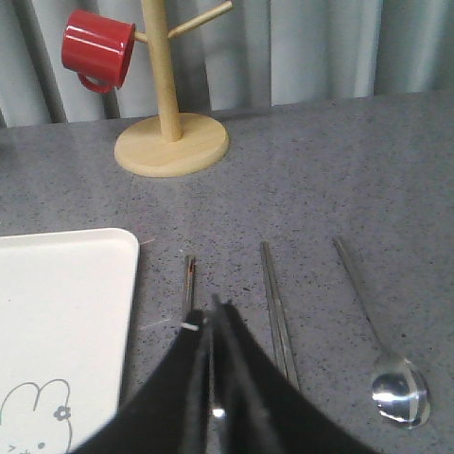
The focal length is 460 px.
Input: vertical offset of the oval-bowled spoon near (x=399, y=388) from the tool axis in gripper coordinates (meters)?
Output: Move 0.150 m down.
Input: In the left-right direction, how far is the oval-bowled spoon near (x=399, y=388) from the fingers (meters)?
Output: I'd say 0.128 m right.
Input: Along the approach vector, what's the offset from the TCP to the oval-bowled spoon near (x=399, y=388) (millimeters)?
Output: Looks like 160 mm.
